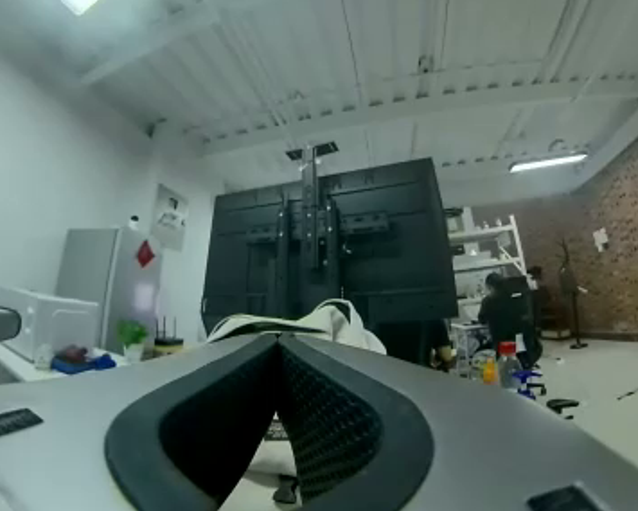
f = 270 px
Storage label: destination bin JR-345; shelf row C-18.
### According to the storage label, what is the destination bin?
JR-345

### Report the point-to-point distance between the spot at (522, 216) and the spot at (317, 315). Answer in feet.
15.8 feet

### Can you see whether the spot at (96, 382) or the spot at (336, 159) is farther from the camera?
the spot at (336, 159)

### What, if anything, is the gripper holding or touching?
The gripper does not appear to be clearly holding anything.

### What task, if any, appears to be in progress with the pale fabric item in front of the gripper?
Possibly approaching or handling it

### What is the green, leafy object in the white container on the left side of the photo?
A potted plant

